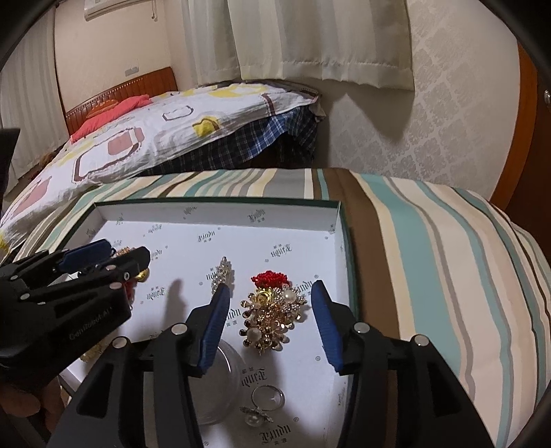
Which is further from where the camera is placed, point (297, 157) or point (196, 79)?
point (196, 79)

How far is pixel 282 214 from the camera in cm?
19.2

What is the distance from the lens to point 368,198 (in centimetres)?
22.1

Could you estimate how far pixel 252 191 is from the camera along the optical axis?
238mm

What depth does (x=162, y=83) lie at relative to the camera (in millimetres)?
1741

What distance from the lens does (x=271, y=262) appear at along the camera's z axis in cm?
17.7

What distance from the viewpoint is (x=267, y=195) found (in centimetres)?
23.0

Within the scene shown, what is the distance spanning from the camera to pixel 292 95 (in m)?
0.661

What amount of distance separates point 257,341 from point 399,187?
0.968 feet

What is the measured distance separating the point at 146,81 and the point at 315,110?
2232 millimetres

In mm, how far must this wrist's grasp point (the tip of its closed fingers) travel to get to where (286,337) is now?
34

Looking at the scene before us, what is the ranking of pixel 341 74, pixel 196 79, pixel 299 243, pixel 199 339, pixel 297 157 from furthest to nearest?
1. pixel 196 79
2. pixel 297 157
3. pixel 341 74
4. pixel 299 243
5. pixel 199 339

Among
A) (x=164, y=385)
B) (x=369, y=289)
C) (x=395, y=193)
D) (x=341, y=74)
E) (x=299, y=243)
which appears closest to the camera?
(x=164, y=385)

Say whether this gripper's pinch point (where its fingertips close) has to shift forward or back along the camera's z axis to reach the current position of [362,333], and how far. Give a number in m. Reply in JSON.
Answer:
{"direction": "back", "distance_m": 0.059}

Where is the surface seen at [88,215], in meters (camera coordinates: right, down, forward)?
(-0.259, -0.030, 0.220)

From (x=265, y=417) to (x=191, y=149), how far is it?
63.2cm

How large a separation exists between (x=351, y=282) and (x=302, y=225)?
0.276ft

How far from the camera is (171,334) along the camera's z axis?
0.229ft

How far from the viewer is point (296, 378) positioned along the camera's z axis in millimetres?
110

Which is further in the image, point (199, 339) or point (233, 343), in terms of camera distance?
point (233, 343)

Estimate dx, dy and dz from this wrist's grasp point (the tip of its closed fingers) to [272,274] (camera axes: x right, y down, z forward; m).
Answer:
(0.002, -0.007, 0.028)

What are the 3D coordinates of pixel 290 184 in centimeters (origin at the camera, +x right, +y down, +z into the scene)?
(2.7, -6.5, 26.0)

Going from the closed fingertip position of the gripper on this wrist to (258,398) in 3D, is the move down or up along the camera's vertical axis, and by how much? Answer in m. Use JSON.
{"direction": "down", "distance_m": 0.063}

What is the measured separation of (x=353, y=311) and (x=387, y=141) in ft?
2.268

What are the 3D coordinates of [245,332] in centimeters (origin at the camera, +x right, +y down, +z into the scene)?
(-1.6, 6.5, 13.3)

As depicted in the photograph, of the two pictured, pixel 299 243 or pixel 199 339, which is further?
pixel 299 243

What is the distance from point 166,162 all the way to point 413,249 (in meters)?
0.609
